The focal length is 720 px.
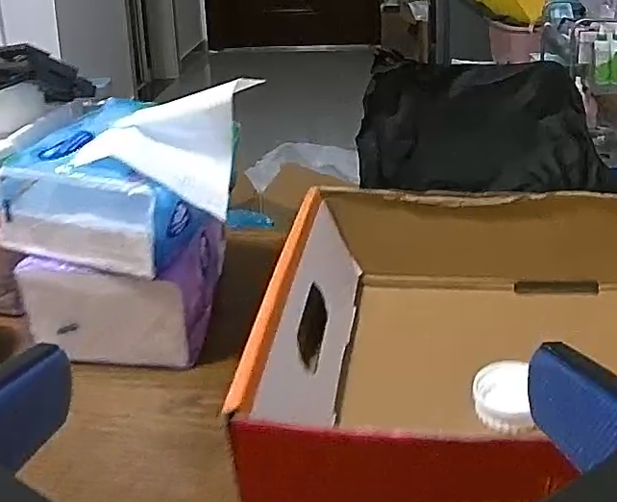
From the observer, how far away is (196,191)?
390 mm

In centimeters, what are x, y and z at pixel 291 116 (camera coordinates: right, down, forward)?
(-7.7, -61.1, 324.7)

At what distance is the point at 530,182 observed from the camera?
143.6 centimetres

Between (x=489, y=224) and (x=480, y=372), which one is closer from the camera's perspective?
(x=480, y=372)

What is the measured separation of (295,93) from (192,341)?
3314mm

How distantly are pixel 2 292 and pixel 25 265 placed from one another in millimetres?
76

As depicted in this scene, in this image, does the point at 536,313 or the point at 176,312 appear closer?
the point at 176,312

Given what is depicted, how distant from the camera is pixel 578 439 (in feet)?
0.387

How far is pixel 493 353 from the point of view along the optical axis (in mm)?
403

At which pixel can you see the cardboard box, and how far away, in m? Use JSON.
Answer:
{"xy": [297, 301], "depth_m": 0.359}

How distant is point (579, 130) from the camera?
4.615 feet

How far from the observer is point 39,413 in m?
0.126

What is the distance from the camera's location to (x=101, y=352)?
40.0 centimetres

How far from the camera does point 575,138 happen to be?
1405 mm

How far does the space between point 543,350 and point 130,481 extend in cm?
24.6

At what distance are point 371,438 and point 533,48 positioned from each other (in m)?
2.309

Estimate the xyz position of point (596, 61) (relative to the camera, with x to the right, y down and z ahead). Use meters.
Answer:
(0.758, -0.483, 1.731)

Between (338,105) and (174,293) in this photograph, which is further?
(338,105)
